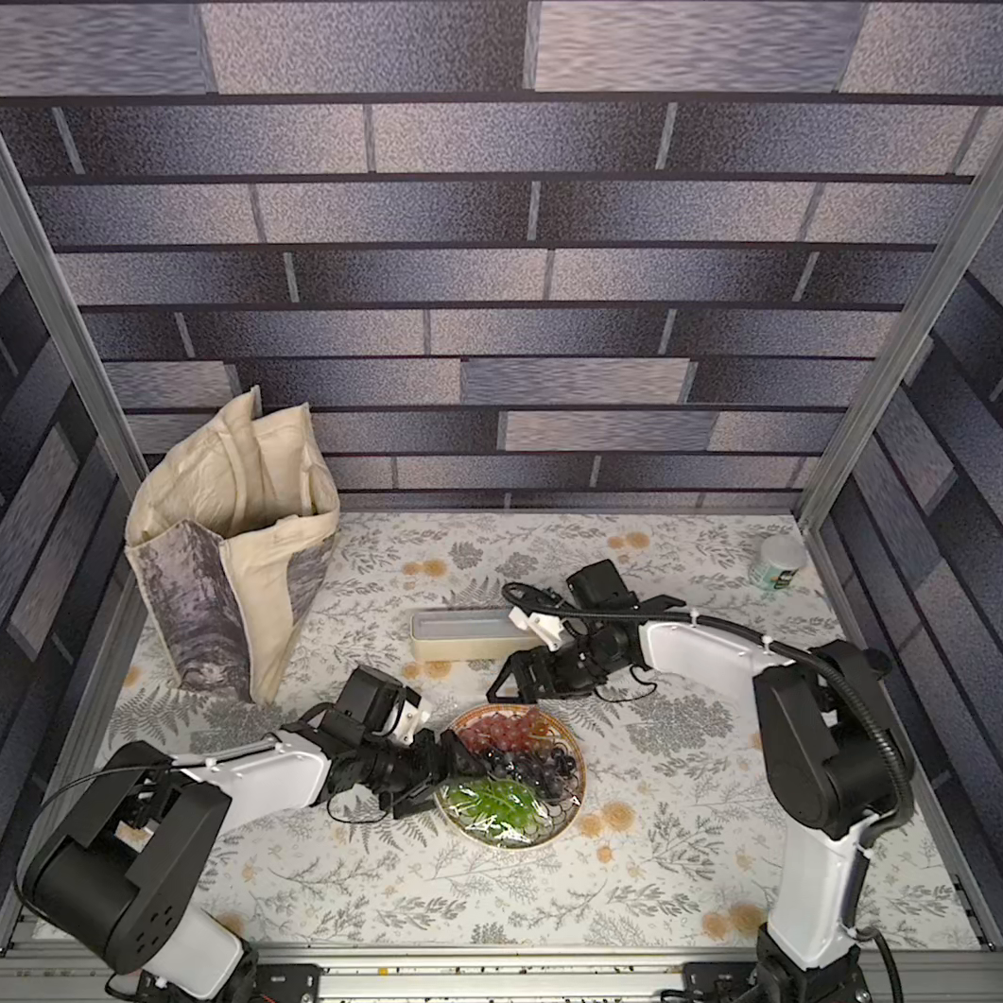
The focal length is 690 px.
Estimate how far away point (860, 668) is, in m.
0.543
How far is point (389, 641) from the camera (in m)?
1.066
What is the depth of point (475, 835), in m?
0.843
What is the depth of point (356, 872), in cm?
84.5
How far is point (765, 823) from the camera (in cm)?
88.3
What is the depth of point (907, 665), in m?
1.014
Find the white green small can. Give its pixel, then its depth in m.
(781, 557), 1.085 m
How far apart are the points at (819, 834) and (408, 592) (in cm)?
71.2
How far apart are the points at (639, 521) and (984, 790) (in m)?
0.618
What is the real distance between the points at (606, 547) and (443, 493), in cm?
30.6
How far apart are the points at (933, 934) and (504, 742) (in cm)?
54.5
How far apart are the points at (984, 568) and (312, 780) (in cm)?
85.6
